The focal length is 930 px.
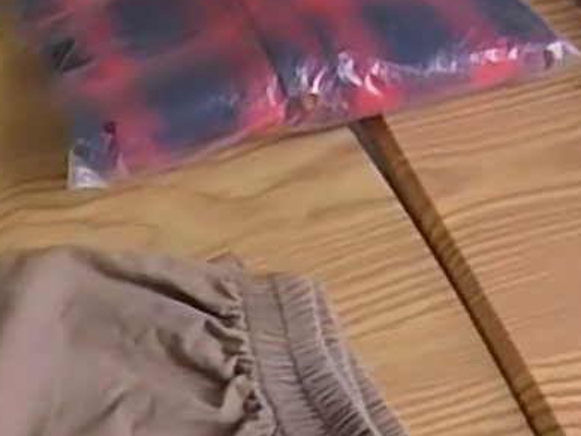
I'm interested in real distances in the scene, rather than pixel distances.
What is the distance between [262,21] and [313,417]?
0.230 metres

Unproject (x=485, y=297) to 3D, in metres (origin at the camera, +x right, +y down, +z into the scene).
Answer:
(0.091, 0.037, 0.442)

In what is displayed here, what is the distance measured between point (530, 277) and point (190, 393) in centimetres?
18.1

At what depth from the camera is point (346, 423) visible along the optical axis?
349 mm

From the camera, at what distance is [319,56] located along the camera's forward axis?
483 millimetres

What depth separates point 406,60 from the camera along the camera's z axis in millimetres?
496

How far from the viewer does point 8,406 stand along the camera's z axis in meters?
0.343

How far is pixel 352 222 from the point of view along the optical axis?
0.475 meters

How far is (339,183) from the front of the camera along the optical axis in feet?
1.623

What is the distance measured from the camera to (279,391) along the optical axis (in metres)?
0.363

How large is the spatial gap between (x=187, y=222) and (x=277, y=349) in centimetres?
11.9

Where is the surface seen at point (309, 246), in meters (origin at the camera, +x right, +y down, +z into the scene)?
(0.009, 0.014, 0.463)

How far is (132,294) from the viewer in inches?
14.85

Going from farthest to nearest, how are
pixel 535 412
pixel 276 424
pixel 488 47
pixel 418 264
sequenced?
pixel 488 47 > pixel 418 264 > pixel 535 412 > pixel 276 424

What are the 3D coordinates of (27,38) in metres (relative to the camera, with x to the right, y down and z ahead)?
(-0.157, -0.108, 0.546)

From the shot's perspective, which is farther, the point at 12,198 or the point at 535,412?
the point at 12,198

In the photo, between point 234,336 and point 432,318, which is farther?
point 432,318

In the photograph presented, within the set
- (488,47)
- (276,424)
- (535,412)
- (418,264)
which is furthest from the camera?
(488,47)

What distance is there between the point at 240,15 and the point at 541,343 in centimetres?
22.8

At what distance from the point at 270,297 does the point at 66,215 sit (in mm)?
145

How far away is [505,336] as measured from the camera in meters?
0.430

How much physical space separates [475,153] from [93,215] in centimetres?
20.4

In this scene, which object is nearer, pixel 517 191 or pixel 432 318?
pixel 432 318
